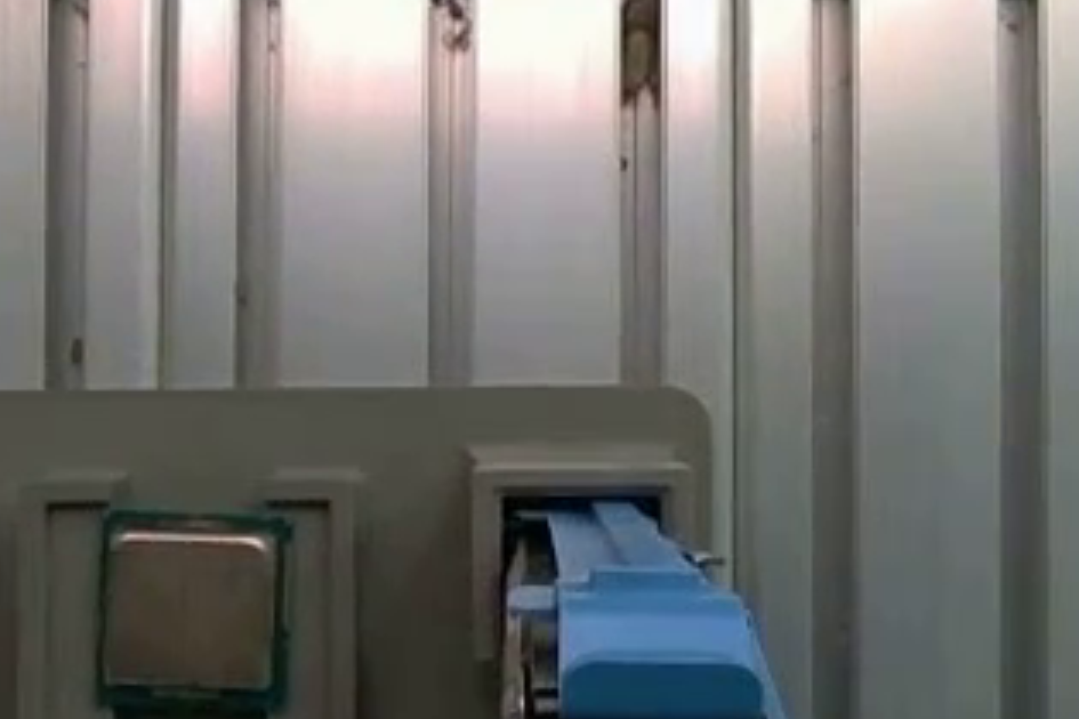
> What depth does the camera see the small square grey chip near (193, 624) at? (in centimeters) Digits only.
26.0
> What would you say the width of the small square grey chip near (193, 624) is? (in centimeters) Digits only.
3.5
